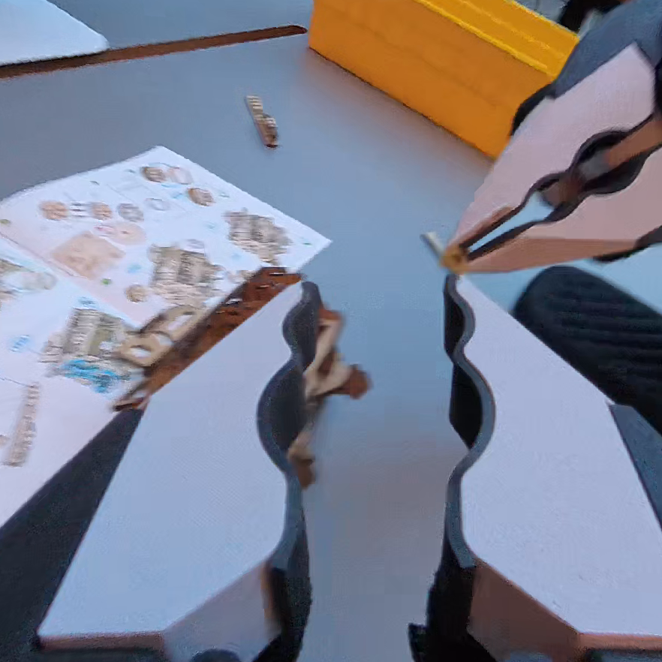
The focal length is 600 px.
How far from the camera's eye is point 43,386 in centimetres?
27.6

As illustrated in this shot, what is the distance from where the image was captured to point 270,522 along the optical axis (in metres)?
0.077

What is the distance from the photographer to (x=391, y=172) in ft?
1.742

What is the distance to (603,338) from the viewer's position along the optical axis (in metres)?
0.403

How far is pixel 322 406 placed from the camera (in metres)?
0.314

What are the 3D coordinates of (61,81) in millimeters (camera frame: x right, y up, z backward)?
(-196, 185, -475)

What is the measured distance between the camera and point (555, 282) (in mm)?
438

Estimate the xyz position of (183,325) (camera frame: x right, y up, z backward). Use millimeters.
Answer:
(-54, 2, -237)

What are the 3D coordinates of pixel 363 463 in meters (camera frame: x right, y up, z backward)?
(0.018, -0.065, -0.295)

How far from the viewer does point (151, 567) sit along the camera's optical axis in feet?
0.237

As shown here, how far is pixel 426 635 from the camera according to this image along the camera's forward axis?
240 millimetres

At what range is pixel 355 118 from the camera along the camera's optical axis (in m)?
0.591
